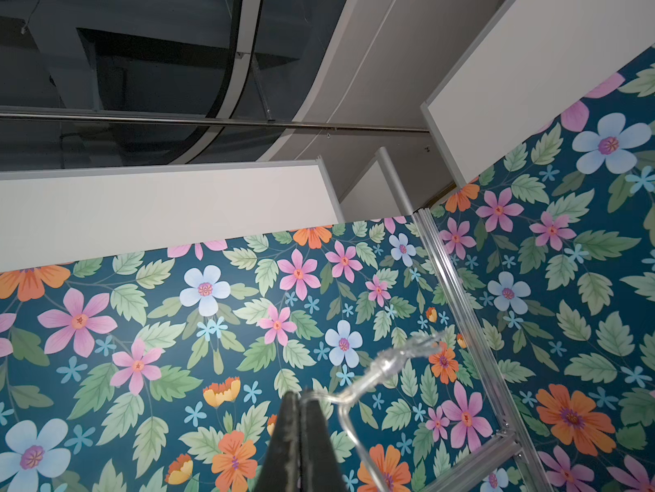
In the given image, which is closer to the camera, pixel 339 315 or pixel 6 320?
pixel 6 320

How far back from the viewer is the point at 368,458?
0.510 meters

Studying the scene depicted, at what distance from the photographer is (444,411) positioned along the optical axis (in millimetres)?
620

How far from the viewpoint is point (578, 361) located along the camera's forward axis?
1.832 ft

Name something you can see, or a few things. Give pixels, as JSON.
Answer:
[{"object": "clear star", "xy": [410, 350]}, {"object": "string light", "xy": [351, 394]}]

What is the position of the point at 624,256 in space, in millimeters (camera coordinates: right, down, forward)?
(476, 15, 486)

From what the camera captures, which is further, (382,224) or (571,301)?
(382,224)

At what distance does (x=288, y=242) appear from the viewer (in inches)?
23.78

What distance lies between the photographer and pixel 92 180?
580 millimetres

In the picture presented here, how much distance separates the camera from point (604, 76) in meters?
0.508

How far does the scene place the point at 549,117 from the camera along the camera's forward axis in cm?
58.2

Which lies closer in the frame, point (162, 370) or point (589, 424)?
point (162, 370)

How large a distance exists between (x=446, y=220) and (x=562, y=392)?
0.403 metres

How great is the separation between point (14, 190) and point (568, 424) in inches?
47.45

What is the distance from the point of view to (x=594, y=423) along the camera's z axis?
1.813 ft

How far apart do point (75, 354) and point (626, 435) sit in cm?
92.1

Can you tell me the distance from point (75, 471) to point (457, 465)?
0.670 meters

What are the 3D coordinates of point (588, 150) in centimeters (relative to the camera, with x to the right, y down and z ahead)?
(43.5, -15.0, 50.3)
